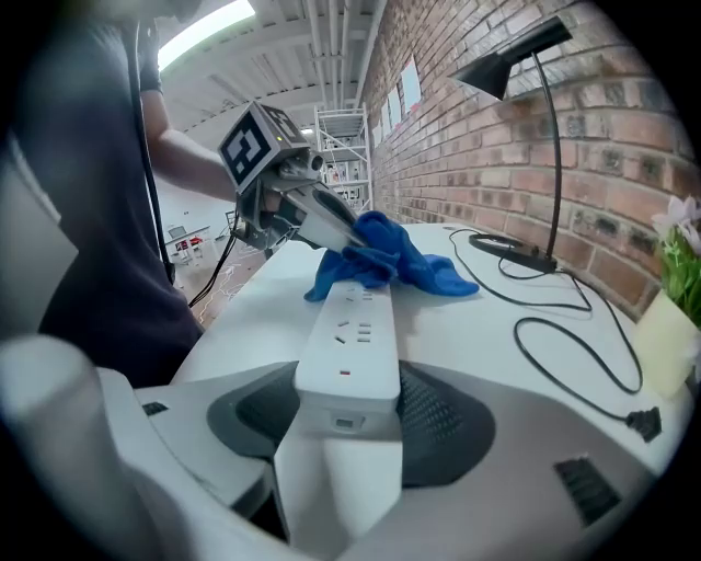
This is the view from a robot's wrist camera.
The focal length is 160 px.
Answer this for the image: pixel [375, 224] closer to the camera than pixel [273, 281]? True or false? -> true
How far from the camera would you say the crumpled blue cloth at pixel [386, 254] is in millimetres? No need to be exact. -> 159 millimetres
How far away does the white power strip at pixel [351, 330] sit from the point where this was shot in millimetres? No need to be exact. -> 112 millimetres
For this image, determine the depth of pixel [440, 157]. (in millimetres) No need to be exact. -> 556 millimetres
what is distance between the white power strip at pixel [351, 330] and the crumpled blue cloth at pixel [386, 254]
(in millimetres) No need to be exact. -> 83 millimetres
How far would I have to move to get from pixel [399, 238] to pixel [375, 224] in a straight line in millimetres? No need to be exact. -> 31 millimetres
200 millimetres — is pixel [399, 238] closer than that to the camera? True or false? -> true
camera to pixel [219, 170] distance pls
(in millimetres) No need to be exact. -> 155 millimetres
